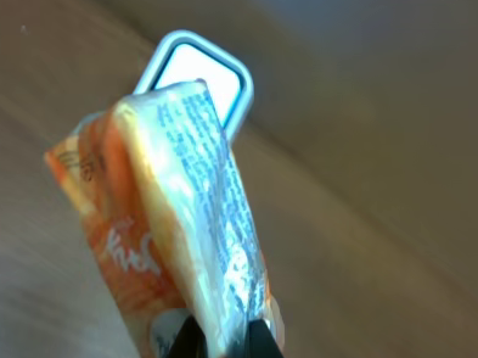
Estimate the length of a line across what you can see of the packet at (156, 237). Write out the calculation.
Actual span ≈ 3.9 cm
Opposite edges: (97, 261), (245, 203)
Span in the image = √((245 - 97)² + (261 - 203)²) = 159 px
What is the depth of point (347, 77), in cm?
35.3
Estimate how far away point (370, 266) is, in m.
0.45
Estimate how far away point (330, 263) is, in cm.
42.6
